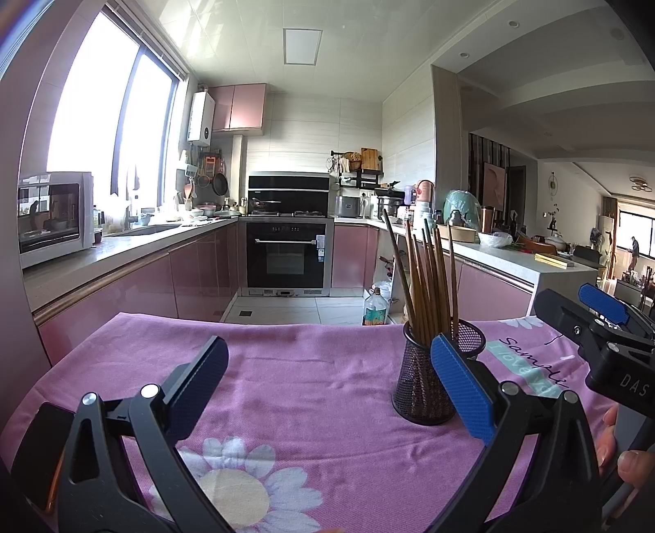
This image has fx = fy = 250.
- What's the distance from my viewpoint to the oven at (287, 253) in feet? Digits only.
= 7.7
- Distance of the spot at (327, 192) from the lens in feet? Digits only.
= 8.8
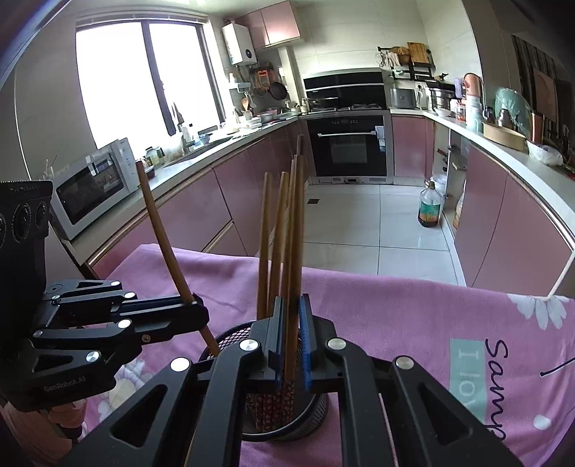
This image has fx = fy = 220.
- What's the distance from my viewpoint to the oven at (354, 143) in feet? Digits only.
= 6.2
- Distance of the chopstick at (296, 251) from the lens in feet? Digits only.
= 0.4
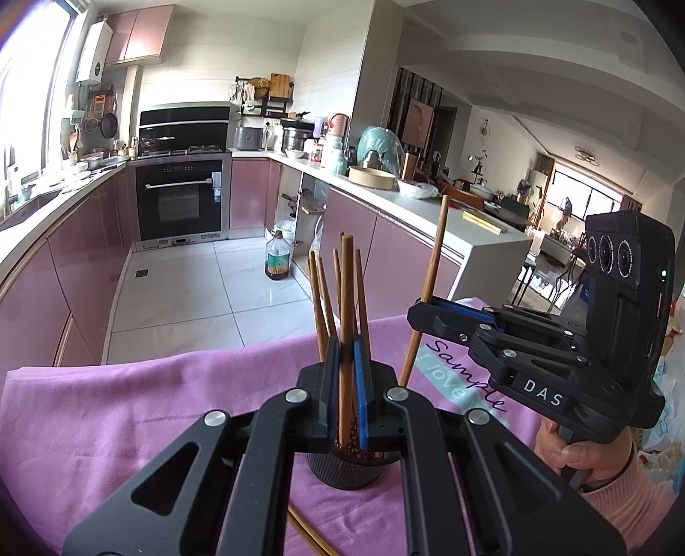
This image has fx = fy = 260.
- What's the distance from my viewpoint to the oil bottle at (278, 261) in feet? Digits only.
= 5.7
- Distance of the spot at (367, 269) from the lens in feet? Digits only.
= 3.6
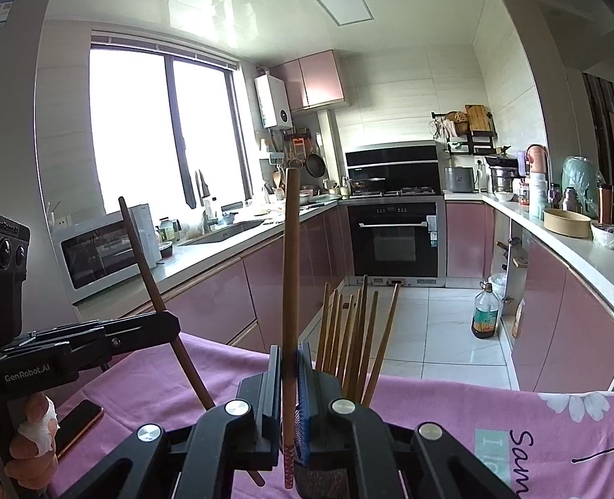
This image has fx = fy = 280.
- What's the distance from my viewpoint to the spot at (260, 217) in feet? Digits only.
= 6.1
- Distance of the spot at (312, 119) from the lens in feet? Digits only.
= 9.0
